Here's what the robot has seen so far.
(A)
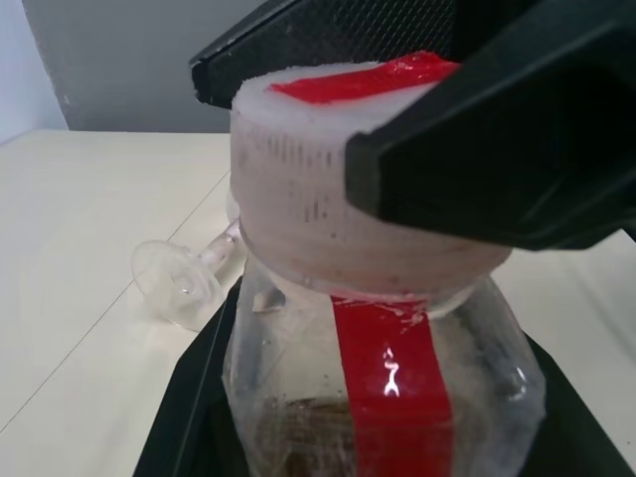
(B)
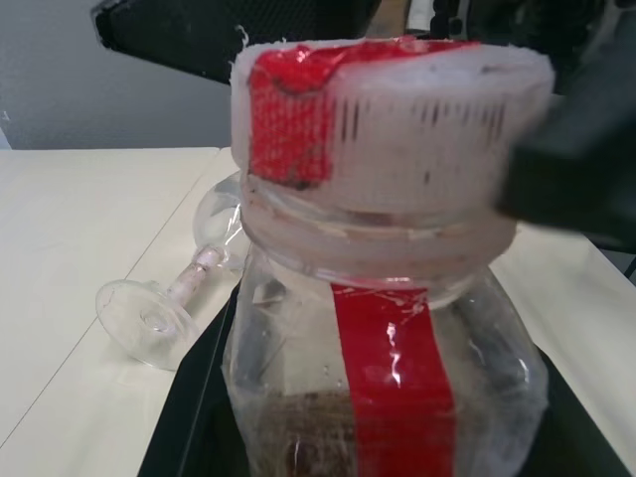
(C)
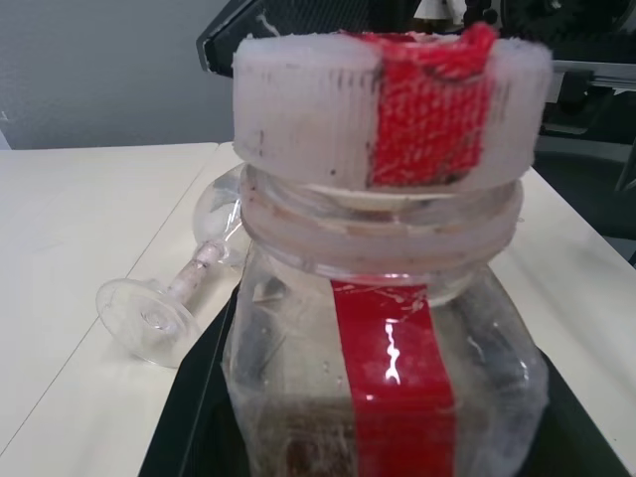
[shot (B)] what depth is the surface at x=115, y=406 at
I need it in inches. Somewhere near 8.6 inches.
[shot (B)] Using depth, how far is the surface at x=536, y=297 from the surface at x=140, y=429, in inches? Roughly 10.5 inches in a straight line.
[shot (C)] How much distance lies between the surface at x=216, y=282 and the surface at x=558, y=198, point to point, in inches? Approximately 13.0 inches.
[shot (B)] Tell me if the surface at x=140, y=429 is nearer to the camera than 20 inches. yes
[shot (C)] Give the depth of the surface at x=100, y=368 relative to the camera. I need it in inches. It's about 9.5 inches away.
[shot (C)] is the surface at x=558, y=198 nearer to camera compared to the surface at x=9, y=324 no
